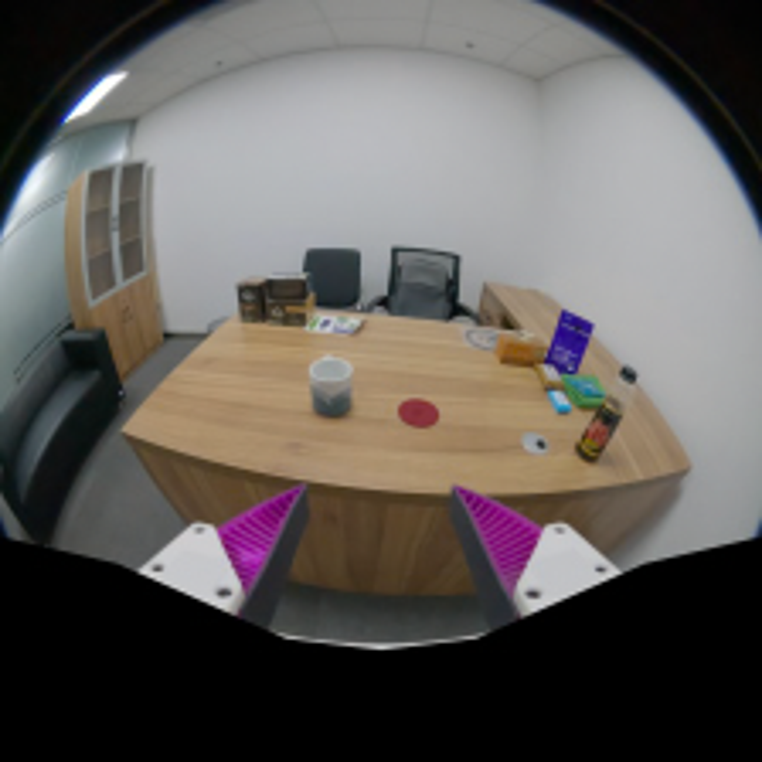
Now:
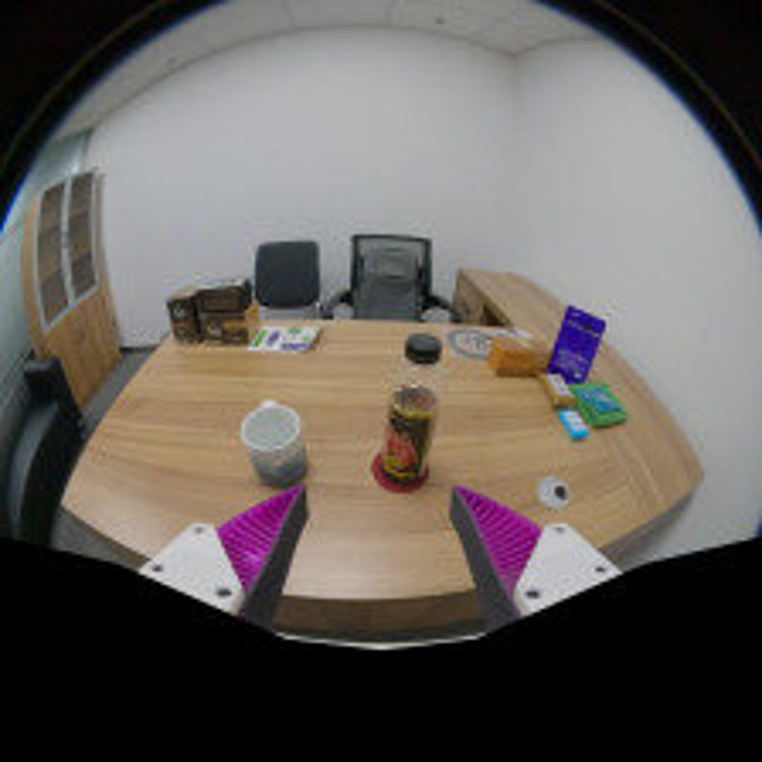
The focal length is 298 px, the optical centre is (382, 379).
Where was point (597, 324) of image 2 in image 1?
[586, 326]
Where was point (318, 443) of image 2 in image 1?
[359, 392]
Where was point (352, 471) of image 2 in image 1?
[383, 411]
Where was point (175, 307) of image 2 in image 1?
[243, 291]
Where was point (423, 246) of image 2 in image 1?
[453, 260]
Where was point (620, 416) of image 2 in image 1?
[602, 401]
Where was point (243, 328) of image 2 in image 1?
[302, 313]
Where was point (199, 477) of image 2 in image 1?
[266, 408]
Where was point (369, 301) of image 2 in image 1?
[403, 305]
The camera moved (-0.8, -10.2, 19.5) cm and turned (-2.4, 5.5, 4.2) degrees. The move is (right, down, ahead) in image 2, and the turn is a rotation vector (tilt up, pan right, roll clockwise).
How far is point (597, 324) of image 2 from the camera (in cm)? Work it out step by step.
Same point in image 1: (586, 326)
Lens distortion: too large to triangulate
Estimated depth: about 60.3 cm
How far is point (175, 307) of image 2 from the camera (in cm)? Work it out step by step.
Same point in image 1: (243, 291)
Lens distortion: too large to triangulate
Estimated depth: about 66.3 cm
